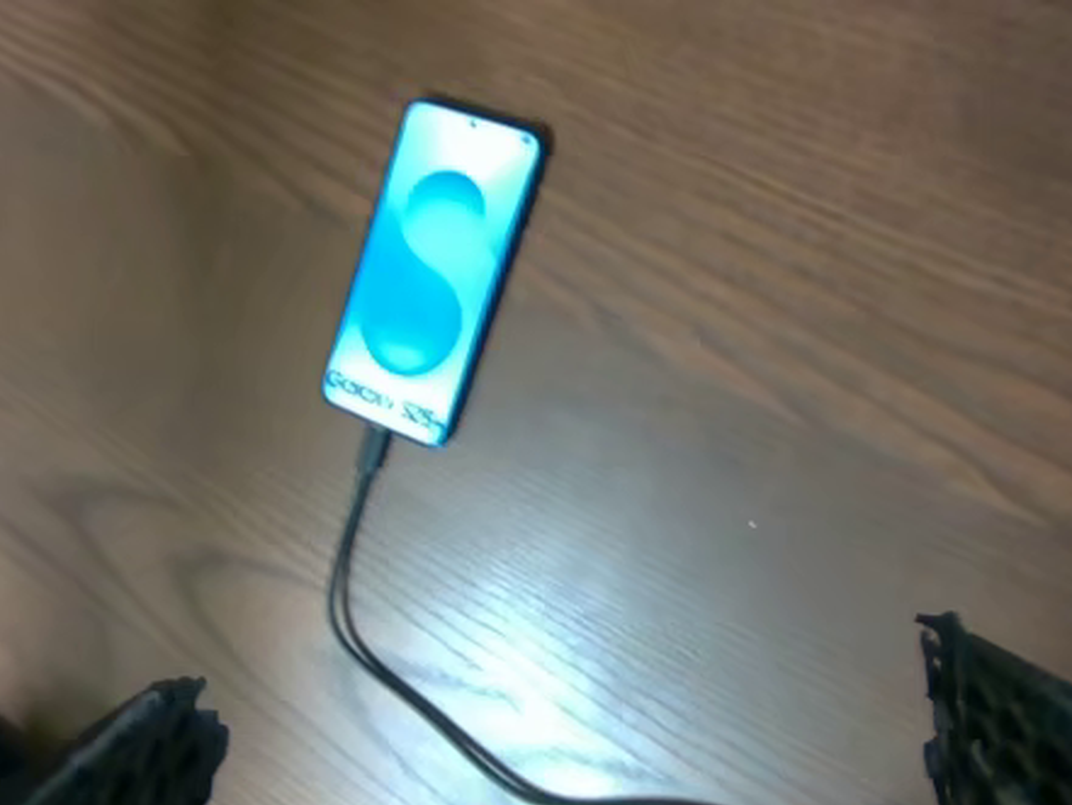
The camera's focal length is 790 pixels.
Question: How long is the phone physically?
Answer: 15.5 centimeters

